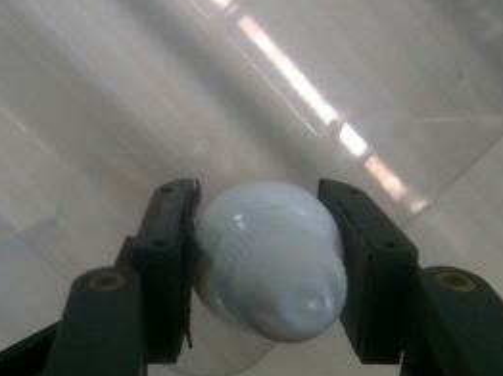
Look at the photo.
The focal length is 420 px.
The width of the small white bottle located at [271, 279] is 2.7 centimeters.
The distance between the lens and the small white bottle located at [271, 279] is 6.8 centimeters.
